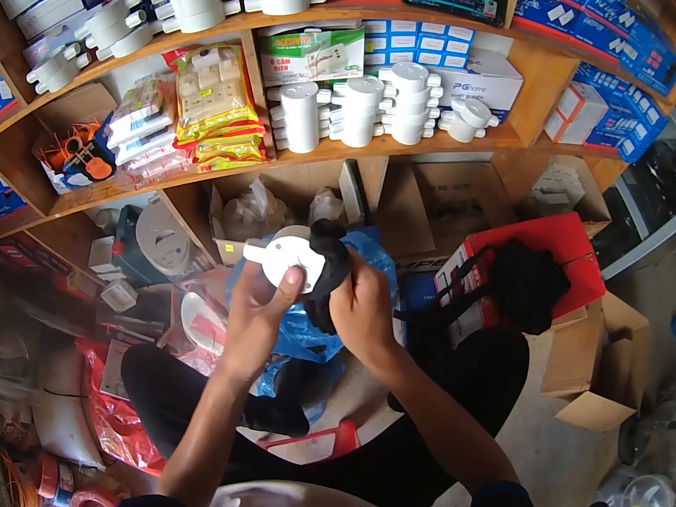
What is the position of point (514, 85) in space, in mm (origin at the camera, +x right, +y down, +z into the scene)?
(416, -388, 563)

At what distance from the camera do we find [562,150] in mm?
712

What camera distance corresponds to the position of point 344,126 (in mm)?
571

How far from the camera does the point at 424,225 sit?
80.7cm

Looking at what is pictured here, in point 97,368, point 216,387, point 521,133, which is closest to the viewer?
point 216,387

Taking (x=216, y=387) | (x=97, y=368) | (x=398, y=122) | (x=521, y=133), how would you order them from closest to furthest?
1. (x=216, y=387)
2. (x=398, y=122)
3. (x=521, y=133)
4. (x=97, y=368)

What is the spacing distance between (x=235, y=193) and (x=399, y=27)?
0.67 meters

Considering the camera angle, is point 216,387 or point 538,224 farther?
point 538,224

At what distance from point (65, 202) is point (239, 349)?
2.182 ft

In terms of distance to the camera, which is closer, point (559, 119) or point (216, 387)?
point (216, 387)

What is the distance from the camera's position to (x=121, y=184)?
1.733ft

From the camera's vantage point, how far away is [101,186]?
0.56m

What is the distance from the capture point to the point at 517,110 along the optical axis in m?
0.65

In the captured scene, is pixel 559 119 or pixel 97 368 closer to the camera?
pixel 559 119

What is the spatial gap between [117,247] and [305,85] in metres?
0.78

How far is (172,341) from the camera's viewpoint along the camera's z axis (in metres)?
0.93

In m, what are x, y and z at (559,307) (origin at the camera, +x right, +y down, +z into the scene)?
(0.481, 0.113, 0.543)

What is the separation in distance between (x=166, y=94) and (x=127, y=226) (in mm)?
584

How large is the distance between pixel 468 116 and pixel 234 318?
59.5 centimetres

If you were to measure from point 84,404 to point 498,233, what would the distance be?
4.830ft

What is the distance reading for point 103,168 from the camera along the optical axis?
21.02 inches

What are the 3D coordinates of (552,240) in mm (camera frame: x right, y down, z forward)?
(507, -33, 611)

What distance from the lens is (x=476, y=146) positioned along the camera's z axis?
65.0 centimetres
